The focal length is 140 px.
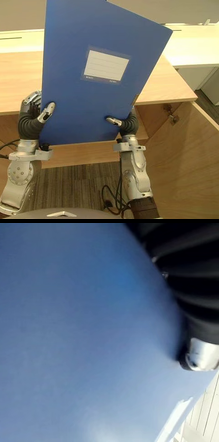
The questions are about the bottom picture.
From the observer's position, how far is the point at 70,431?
2.80 inches

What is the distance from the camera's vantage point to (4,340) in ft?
0.160

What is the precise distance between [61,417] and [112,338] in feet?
0.146

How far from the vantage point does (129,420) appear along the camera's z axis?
0.090m

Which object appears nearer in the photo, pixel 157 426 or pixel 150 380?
pixel 150 380

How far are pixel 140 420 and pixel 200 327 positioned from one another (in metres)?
0.078

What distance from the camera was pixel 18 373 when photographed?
0.053 meters

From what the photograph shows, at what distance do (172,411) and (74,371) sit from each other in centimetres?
10.3

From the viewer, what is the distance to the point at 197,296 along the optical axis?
0.051 metres

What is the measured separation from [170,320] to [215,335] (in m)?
0.023

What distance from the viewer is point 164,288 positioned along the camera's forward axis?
66 millimetres

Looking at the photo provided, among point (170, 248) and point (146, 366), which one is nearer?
point (170, 248)

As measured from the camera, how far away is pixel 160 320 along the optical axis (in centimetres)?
7.2

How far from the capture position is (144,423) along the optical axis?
0.102 m

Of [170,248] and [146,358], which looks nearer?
[170,248]

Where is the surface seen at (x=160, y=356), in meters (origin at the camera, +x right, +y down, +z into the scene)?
(0.032, 0.015, 0.083)

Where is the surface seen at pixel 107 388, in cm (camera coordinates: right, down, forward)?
(-0.1, 2.9, 7.2)

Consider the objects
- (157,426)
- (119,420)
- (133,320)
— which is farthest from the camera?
(157,426)

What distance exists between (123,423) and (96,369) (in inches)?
1.99

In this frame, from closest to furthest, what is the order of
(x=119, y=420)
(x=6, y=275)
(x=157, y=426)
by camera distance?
(x=6, y=275) → (x=119, y=420) → (x=157, y=426)

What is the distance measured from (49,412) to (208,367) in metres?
0.089

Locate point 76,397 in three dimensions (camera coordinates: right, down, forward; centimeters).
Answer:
(-1.5, 3.1, 6.6)

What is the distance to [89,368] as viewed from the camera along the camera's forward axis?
2.51 inches
